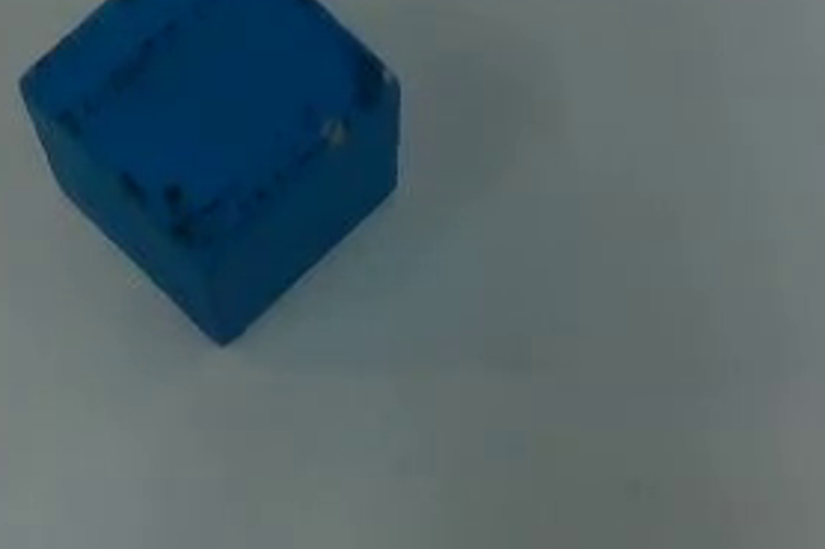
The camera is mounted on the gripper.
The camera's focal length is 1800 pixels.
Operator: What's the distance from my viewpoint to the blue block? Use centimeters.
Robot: Approx. 32.1 centimetres.
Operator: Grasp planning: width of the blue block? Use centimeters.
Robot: Approx. 6.5 centimetres.
